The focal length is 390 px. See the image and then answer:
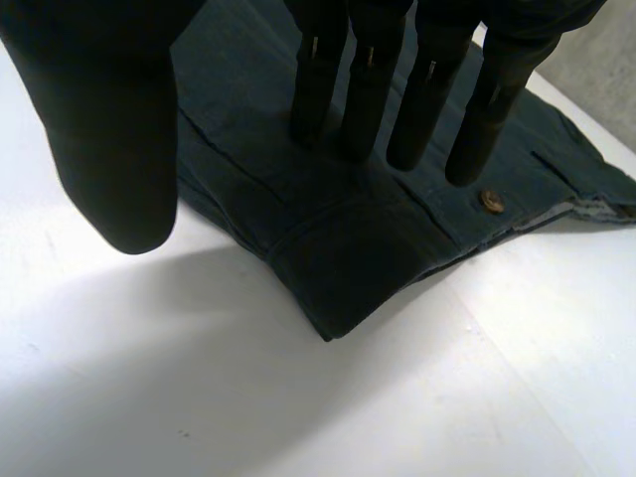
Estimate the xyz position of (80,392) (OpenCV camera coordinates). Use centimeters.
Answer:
(-7.7, 5.2, 12.9)

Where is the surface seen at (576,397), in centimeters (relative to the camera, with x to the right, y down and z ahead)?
(13.0, 8.0, 19.2)

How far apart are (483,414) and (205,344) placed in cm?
12.4

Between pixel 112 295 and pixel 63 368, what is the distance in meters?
0.029

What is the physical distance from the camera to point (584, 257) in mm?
264

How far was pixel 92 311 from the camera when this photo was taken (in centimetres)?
14.3

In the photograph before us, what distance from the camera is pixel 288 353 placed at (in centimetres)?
15.8

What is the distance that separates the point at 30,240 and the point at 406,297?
16.3 centimetres

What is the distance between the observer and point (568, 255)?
25.9 cm

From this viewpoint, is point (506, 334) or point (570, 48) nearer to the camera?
point (506, 334)

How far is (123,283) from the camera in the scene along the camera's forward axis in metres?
0.152

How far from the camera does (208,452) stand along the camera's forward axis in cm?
13.0

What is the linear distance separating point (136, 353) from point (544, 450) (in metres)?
0.176

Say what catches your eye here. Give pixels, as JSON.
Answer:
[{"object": "button", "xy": [490, 200]}]

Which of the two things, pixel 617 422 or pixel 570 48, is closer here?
pixel 617 422

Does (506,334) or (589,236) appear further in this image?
(589,236)

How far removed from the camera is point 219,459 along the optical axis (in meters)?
0.130

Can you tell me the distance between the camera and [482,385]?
0.179m
